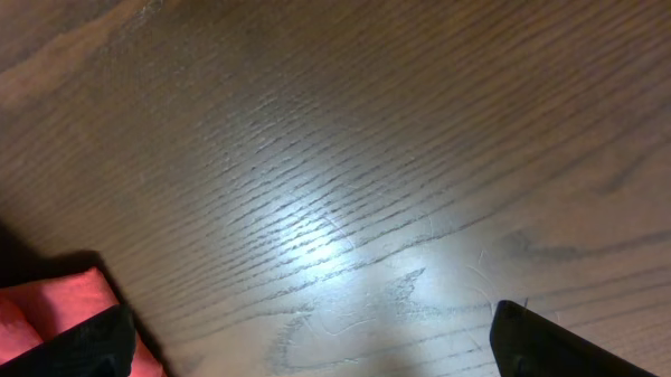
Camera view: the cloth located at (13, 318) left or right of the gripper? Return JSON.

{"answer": "left"}

